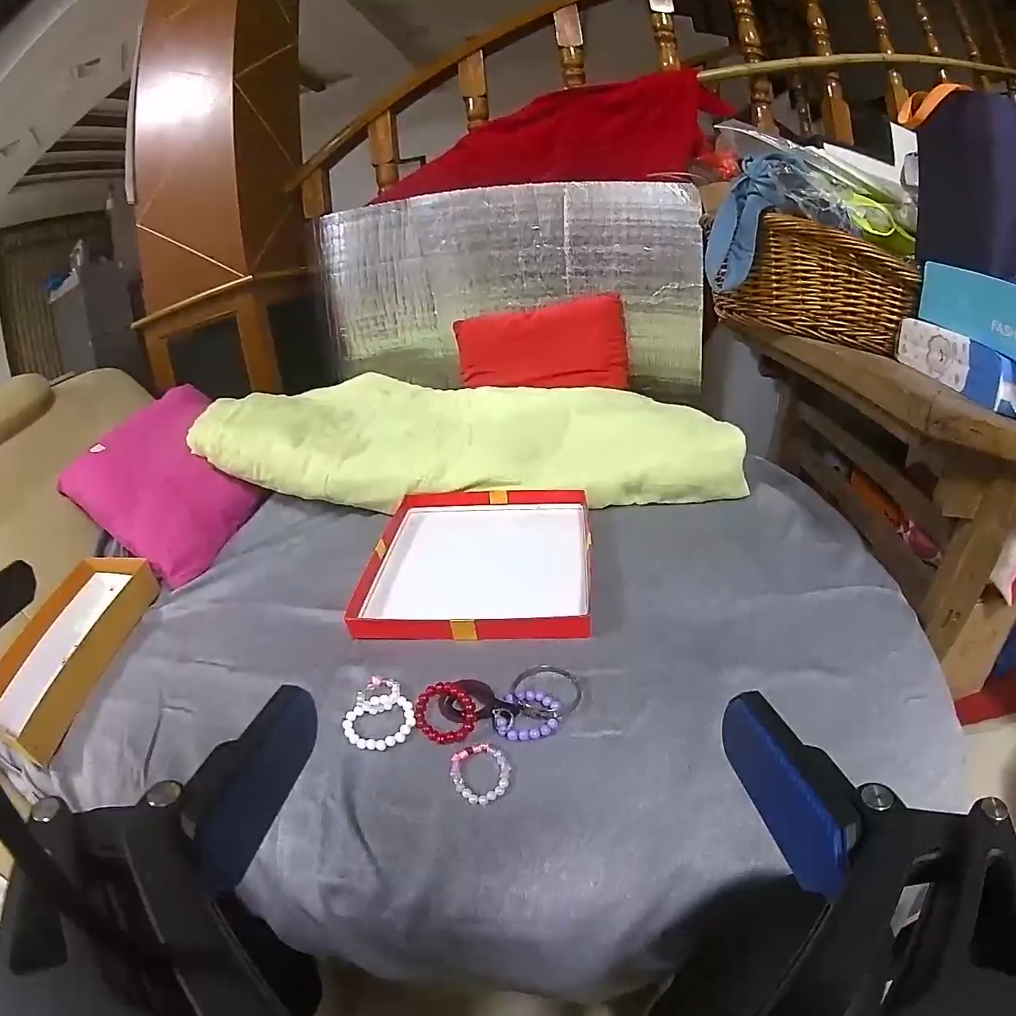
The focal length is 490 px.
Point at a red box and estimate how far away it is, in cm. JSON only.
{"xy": [562, 578], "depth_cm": 56.7}
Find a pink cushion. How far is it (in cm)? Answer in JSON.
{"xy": [138, 484], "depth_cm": 63.8}
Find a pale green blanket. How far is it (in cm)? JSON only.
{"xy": [363, 441], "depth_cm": 74.8}
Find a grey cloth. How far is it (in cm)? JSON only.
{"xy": [576, 886], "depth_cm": 28.6}
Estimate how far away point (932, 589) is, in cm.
54.2
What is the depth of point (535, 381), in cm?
109.4
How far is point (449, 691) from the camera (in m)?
0.43
